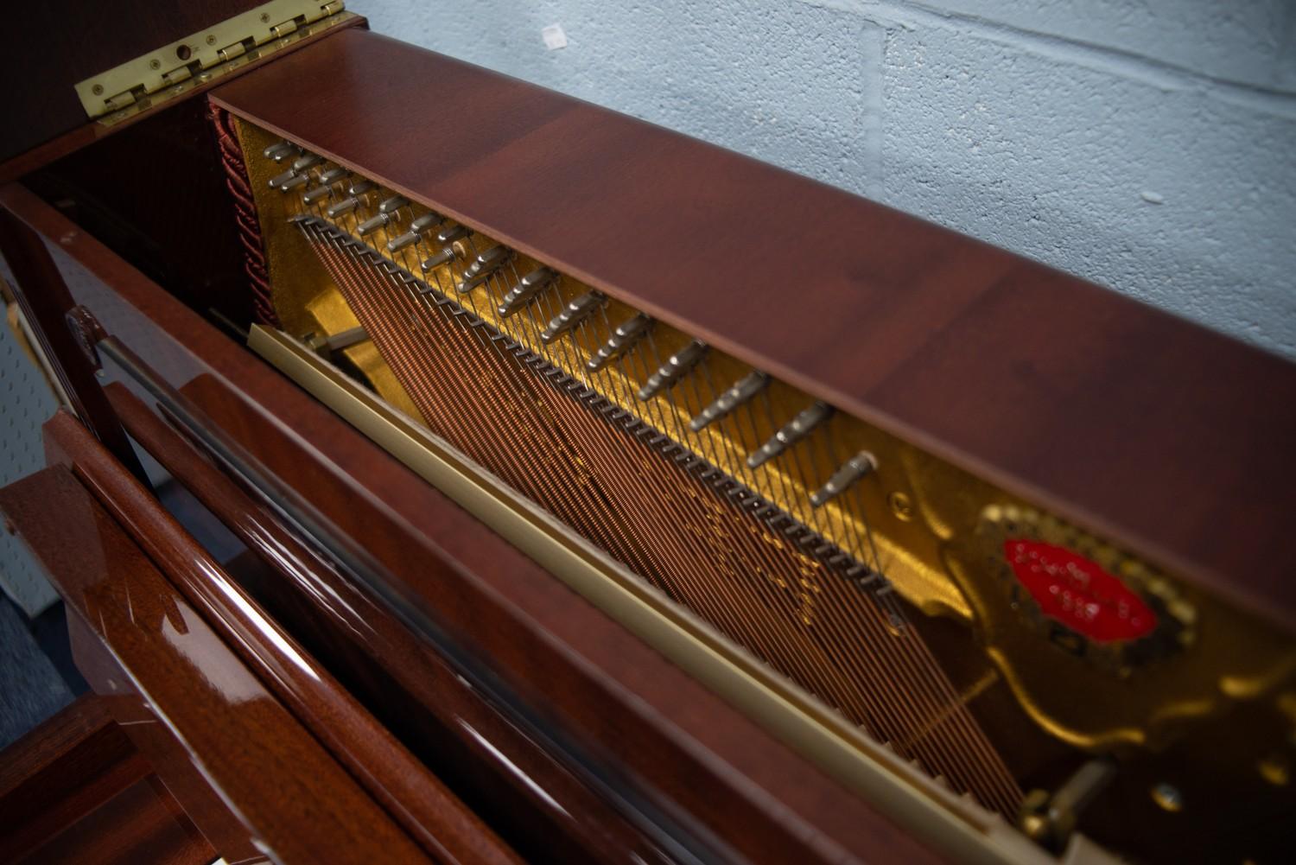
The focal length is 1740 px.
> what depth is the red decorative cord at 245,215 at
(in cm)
107.0 centimetres
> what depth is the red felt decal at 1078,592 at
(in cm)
66.3 centimetres
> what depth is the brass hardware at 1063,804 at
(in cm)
69.9 centimetres
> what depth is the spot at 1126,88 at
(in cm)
87.2 centimetres
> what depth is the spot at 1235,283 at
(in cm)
89.4 centimetres
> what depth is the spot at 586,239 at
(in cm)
80.0 centimetres
